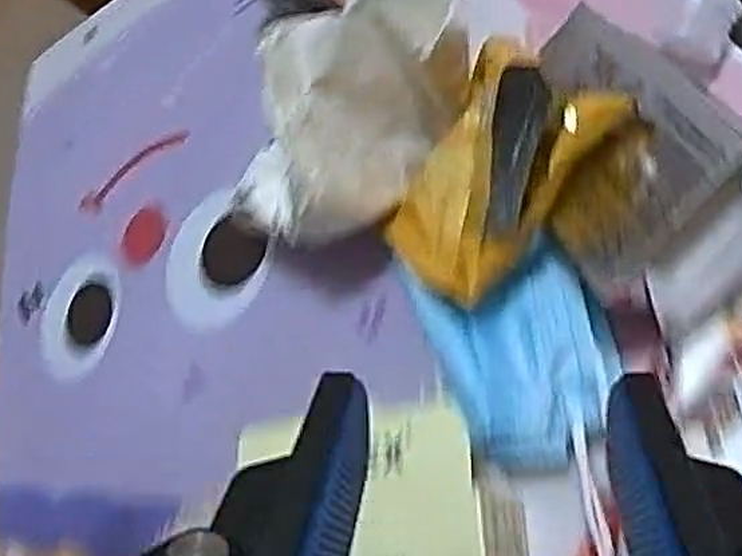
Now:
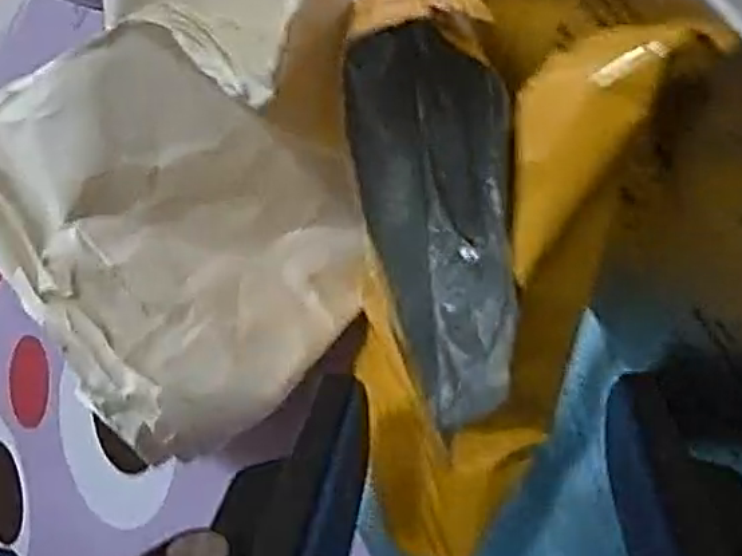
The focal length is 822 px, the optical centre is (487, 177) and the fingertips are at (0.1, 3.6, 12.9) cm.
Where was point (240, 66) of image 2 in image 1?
[413, 46]
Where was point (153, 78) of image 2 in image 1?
[365, 38]
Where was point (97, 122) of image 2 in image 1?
[336, 49]
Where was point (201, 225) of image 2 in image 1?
[364, 117]
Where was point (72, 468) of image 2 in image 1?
[171, 291]
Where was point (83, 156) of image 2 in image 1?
[326, 62]
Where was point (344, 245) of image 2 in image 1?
[422, 152]
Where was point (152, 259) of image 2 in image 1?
[339, 125]
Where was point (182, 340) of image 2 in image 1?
[342, 165]
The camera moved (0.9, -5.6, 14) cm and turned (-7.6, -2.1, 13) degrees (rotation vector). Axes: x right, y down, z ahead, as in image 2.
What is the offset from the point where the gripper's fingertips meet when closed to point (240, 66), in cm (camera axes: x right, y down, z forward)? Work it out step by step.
Same point in image 1: (413, 46)
Lens distortion: small
Corrected for the turn = (413, 46) rotated by (7.6, 2.1, -13) degrees = (401, -50)
Shift in x = 401 - 240 = 161 px
Pixels from centre = 401 - 487 = -86 px
Depth = (focal length * move right - pixels from centre * move ahead) / shift = (822 * 0.9 - (-86) * 14) / 161 = (739.8 - (-1204)) / 161 = 1943.8 / 161 = 12.1 cm
Right of the camera = (x - centre x) * depth / focal length = (240 - 487) * 12.1 / 822 = -3.6 cm
Down from the camera = (y - centre y) * depth / focal length = (66 - 177) * 12.1 / 822 = -1.6 cm
From the fingertips = (right, down, depth) - fingertips = (-3.6, -1.6, 12.1) - (0.1, 3.6, 12.9) = (-3.7, -5.2, -0.8) cm
Between the fingers? no
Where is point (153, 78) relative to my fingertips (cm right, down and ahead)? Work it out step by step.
Same point in image 1: (365, 38)
Lens distortion: too large to triangulate
Depth: about 11.6 cm
Right of the camera: about -5.0 cm
Down from the camera: about -1.5 cm
From the fingertips = (right, down, depth) - fingertips = (-5.0, -1.5, 11.6) - (0.1, 3.6, 12.9) = (-5.1, -5.1, -1.3) cm
Between the fingers? no
